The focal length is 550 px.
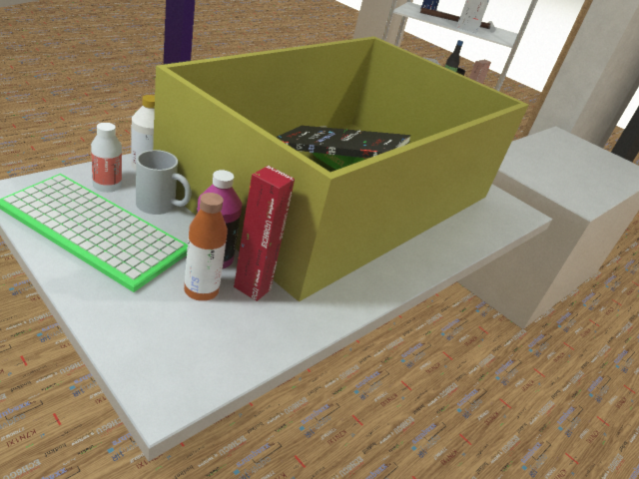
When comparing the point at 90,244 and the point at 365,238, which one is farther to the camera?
the point at 365,238

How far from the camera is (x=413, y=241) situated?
103.4 cm

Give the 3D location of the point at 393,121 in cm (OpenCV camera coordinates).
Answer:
(17.7, -28.3, 132.1)

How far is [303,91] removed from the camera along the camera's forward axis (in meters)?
1.19

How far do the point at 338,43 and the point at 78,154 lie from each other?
6.418 ft

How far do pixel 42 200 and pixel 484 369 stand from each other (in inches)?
67.99

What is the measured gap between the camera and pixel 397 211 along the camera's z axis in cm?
92.2

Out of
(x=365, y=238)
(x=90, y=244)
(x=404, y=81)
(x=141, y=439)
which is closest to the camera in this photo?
(x=141, y=439)

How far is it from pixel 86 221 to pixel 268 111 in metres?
0.46

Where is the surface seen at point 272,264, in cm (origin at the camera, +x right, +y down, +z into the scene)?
(-7.0, 3.7, 79.8)

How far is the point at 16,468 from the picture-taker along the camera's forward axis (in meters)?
1.41

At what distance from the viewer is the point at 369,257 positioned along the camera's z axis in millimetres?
944

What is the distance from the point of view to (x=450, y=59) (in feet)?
8.56

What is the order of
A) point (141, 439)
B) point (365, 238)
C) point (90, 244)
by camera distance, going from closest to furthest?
point (141, 439)
point (90, 244)
point (365, 238)

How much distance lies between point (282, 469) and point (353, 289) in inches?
36.69

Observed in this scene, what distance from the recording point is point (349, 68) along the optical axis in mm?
1272

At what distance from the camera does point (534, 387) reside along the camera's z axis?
2.08m

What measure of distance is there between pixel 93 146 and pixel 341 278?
1.567 feet

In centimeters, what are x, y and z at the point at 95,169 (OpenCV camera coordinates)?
(-39.0, -12.3, 92.8)

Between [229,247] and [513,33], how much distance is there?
2.25m

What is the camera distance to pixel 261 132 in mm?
774

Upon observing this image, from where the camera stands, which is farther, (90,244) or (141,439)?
(90,244)
